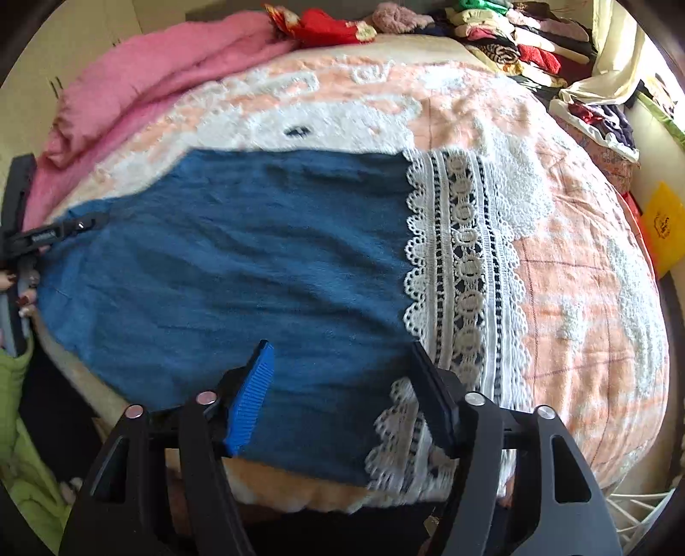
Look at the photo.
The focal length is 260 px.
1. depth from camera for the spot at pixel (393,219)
Close to 15.4 cm.
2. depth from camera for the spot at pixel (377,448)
Close to 10.1 cm.
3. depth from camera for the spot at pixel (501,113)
Close to 25.2 cm.
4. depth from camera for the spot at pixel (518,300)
Close to 11.2 cm.
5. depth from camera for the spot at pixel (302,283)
Close to 14.5 cm.
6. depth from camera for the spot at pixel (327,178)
Close to 17.7 cm.
